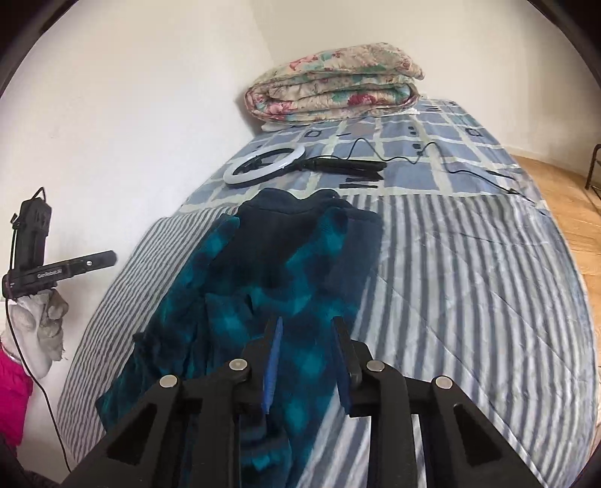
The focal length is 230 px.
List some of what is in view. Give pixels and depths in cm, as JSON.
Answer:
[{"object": "bed", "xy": [469, 285], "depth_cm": 23.6}, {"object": "folded quilt", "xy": [334, 86], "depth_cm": 74.3}]

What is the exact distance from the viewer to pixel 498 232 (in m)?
0.265

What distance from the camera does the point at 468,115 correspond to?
2.220 ft

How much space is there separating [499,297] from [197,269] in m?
0.411

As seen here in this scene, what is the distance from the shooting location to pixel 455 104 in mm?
805

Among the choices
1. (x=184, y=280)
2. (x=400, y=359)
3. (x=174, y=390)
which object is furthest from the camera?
(x=184, y=280)

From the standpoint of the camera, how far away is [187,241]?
497 mm

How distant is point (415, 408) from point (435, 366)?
16.9 cm

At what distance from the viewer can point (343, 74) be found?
690 mm

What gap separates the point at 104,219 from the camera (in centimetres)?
49.7

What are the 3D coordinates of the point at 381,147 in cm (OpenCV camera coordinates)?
(22.5, -30.5, 56.9)

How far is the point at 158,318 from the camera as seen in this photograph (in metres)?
0.269

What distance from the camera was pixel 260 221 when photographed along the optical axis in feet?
1.307

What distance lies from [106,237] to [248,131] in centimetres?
81.2

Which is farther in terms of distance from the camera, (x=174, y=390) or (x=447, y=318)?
(x=447, y=318)

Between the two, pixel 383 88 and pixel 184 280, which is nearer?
pixel 184 280

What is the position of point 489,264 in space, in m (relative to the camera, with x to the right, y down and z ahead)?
(0.257, 0.010, 0.242)

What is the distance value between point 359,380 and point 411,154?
59.3 centimetres
